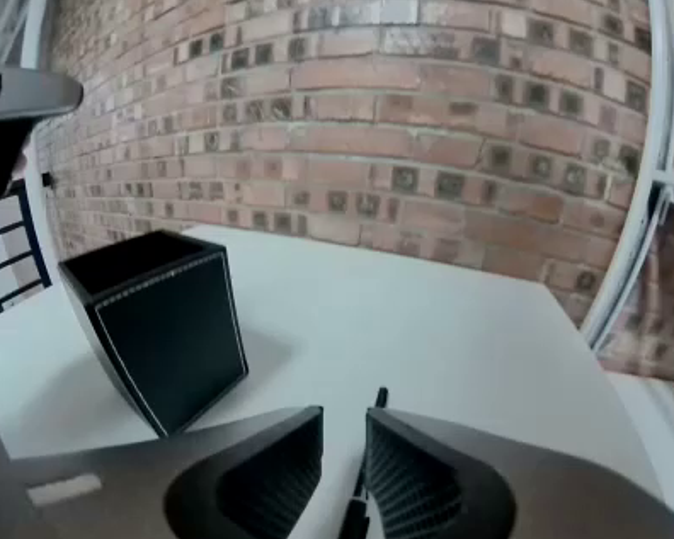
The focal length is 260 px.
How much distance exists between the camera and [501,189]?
15.31 inches

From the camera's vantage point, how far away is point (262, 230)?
0.585 metres

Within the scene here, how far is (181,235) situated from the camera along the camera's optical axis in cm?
17.3

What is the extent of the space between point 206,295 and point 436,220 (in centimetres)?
41.2

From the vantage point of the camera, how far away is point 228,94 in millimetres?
487

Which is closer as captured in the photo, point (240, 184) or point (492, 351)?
point (492, 351)

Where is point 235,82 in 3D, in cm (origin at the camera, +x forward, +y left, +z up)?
(47.2, 22.2, 40.7)

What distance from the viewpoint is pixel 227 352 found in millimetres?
175

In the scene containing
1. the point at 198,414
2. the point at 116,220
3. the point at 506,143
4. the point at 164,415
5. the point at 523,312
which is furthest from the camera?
the point at 116,220

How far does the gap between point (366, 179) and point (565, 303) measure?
1.550 feet

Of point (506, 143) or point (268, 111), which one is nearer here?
point (506, 143)

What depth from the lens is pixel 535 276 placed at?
0.416 meters

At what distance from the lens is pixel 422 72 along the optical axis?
0.362 m

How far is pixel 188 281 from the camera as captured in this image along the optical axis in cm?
13.3

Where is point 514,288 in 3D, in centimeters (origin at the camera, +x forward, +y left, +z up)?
(38.7, -30.6, -3.1)

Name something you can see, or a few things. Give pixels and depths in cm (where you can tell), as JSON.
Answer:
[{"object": "thin black marker", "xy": [349, 514]}, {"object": "black square pen holder", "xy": [160, 330], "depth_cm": 12.3}]

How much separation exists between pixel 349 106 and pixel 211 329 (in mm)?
441

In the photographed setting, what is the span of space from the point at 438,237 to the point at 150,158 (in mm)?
797
